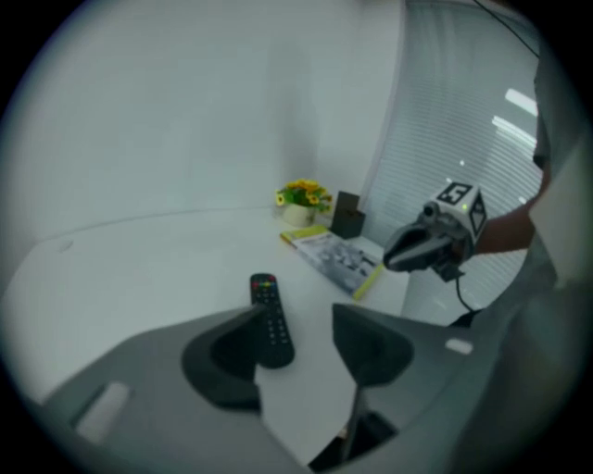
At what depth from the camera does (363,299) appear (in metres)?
0.26

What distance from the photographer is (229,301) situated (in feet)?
0.62

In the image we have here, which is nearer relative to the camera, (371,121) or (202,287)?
(202,287)

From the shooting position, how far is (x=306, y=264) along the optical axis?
12.64 inches

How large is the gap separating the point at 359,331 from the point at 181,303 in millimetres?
229

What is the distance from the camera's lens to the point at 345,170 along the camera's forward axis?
2.007ft

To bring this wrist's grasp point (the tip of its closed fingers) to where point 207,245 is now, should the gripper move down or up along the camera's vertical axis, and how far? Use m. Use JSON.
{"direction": "up", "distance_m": 0.036}

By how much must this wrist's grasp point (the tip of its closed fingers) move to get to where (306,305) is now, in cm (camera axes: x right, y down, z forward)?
(0.5, 5.9, 11.1)

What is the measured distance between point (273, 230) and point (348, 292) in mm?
278

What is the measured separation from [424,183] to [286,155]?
1.865ft

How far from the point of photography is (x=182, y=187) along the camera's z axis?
349 mm

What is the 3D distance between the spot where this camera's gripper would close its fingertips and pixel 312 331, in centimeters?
10.9

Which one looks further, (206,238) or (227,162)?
(227,162)

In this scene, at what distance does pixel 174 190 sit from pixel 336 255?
521mm

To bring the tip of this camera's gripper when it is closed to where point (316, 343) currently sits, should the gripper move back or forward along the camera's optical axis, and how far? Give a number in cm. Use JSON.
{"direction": "forward", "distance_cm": 5.5}

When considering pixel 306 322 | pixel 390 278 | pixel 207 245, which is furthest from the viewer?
pixel 390 278

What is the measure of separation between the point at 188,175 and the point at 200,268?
0.32 metres

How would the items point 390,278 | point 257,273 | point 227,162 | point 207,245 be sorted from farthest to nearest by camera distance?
point 227,162
point 390,278
point 207,245
point 257,273

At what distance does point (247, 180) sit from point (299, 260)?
37.7 centimetres

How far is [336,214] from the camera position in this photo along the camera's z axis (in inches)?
19.21

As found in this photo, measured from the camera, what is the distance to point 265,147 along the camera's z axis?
0.47 meters

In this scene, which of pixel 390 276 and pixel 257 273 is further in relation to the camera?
pixel 390 276

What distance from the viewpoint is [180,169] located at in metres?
0.32

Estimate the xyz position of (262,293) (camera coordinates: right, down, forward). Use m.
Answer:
(-0.055, 0.085, 0.205)

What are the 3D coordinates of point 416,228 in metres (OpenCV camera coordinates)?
(0.196, -0.017, 0.192)

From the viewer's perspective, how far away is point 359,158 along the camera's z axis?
55.0 cm

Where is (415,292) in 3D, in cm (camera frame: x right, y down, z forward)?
(51.0, 23.5, 48.1)
